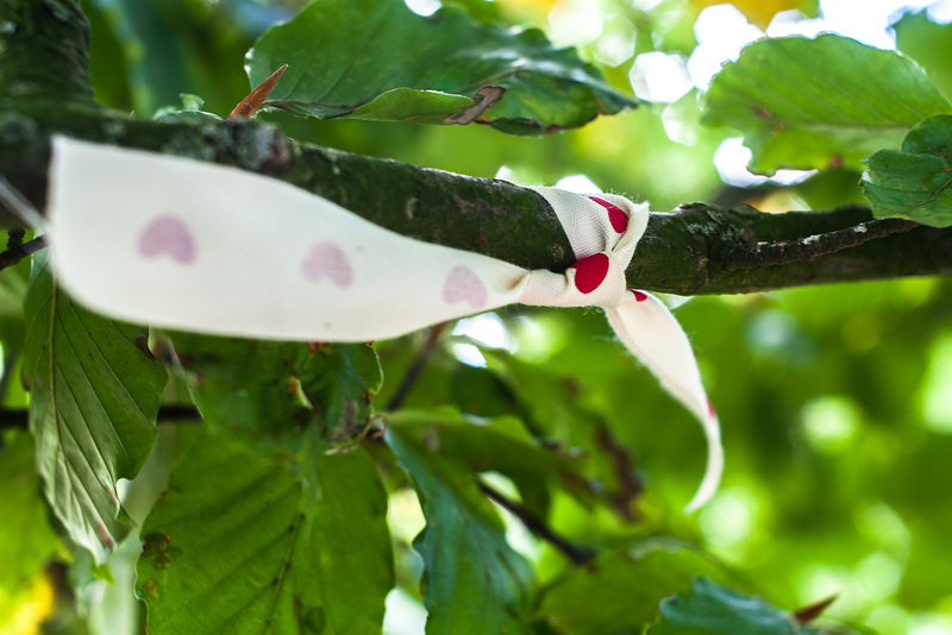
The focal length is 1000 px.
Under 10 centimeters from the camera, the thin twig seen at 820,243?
No
